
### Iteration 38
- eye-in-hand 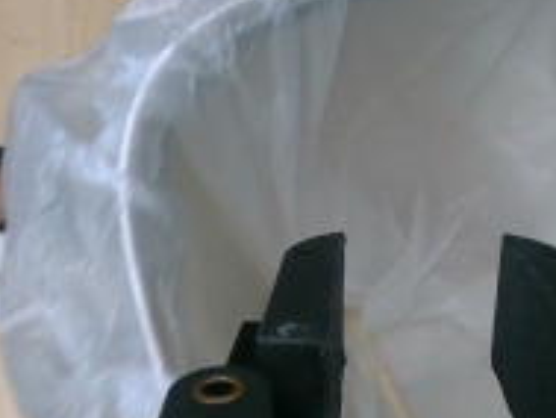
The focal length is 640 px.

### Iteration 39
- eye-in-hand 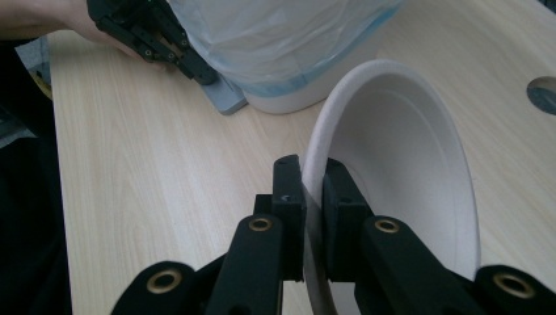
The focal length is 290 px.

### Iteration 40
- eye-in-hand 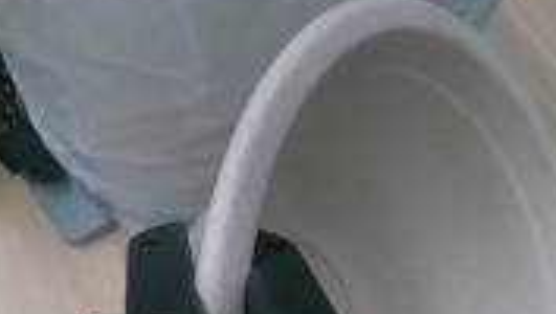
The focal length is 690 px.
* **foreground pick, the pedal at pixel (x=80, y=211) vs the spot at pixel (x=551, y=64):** The pedal at pixel (x=80, y=211).
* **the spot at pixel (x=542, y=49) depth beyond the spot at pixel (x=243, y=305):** 43 centimeters.
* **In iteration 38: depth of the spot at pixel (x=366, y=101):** 26 centimeters.
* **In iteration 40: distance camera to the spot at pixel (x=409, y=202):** 19 centimeters.
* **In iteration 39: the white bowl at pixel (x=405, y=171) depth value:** 18 centimeters.
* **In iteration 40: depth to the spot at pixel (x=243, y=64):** 23 centimeters.
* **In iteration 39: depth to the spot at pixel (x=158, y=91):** 35 centimeters.
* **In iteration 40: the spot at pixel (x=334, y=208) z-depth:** 18 centimeters.
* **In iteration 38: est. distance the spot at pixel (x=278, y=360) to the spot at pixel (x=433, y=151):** 25 centimeters.
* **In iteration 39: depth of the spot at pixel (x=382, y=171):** 18 centimeters.
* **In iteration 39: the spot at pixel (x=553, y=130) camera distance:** 28 centimeters.
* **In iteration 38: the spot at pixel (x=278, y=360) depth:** 7 centimeters.
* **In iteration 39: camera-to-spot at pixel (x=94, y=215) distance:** 29 centimeters.
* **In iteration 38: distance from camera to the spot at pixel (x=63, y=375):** 16 centimeters.
